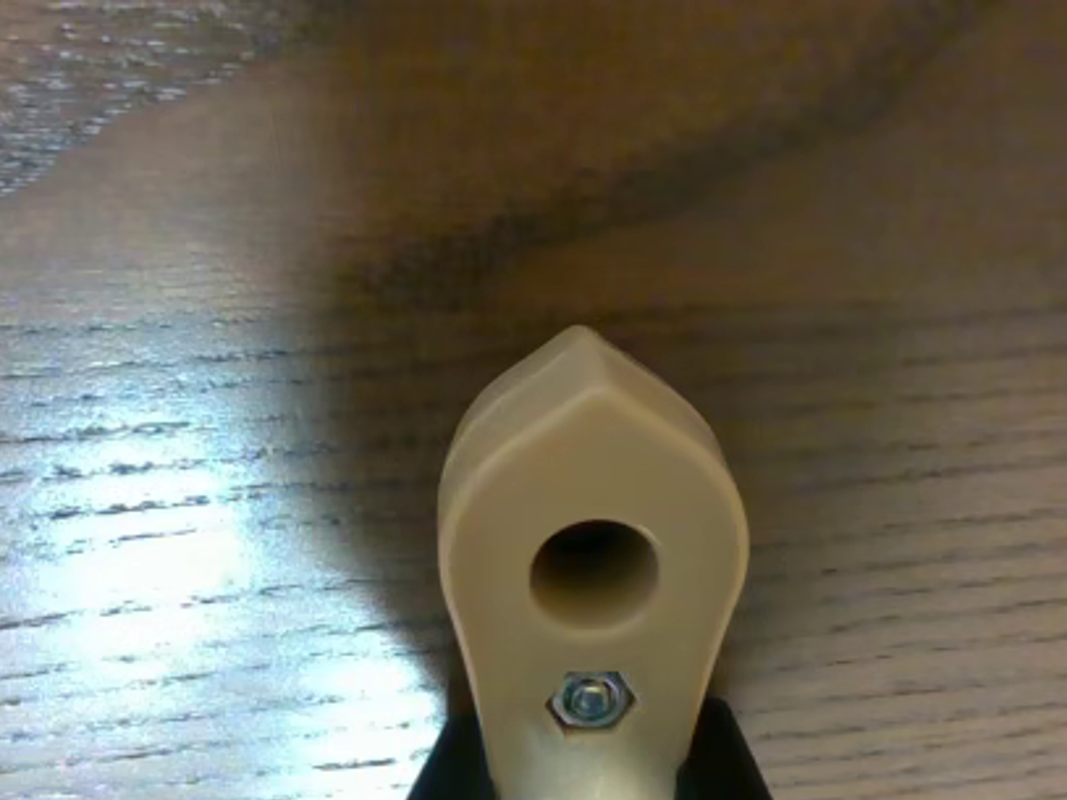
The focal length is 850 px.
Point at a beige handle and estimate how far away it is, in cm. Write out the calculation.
Pixel: (593, 615)
Edges: (460, 636), (722, 636)
Span in the image = 722 - 460 = 262 px
True span ≈ 2.3 cm
Distance from the camera = focal length × true span / span in the image = 850 × 2.3 / 262 = 7.5 cm
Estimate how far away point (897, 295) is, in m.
0.07
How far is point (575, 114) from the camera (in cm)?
6.7
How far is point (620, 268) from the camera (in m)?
0.07
